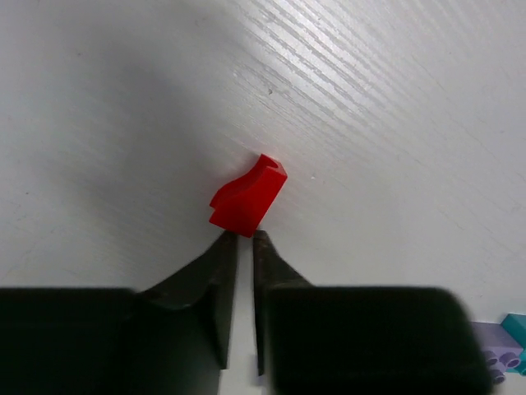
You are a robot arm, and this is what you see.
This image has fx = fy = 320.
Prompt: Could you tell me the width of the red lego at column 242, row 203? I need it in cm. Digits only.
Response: 2.0

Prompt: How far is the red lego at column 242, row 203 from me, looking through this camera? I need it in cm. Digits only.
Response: 13.2

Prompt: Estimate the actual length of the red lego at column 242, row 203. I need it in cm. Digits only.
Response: 3.5

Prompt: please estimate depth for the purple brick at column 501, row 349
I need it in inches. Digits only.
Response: 7.5

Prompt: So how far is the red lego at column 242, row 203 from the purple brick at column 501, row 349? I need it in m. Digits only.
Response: 0.184

